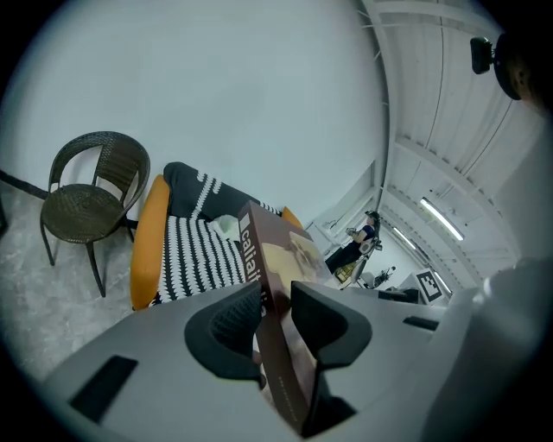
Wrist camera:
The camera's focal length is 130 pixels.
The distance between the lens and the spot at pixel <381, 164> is 2.338m.
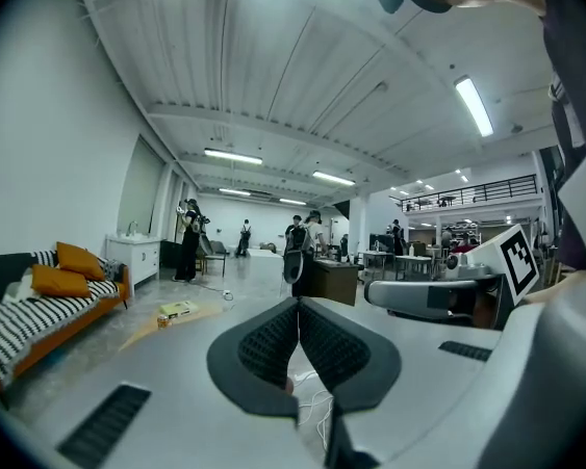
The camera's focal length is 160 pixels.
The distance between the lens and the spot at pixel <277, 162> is 3.884m.
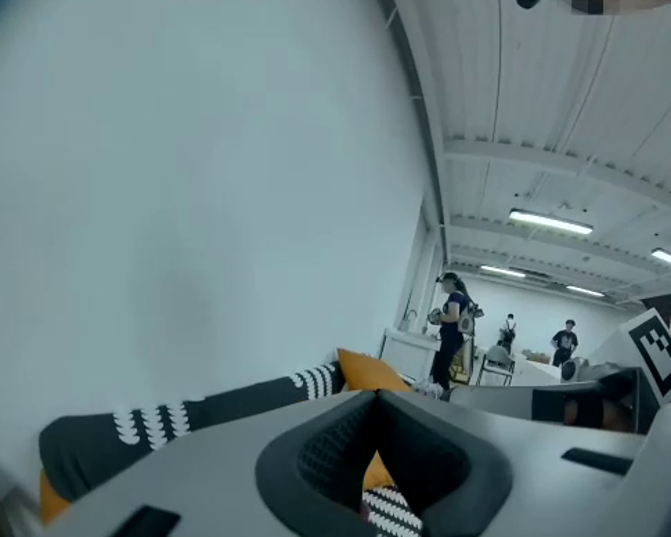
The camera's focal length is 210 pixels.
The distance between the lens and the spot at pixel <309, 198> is 0.808m.
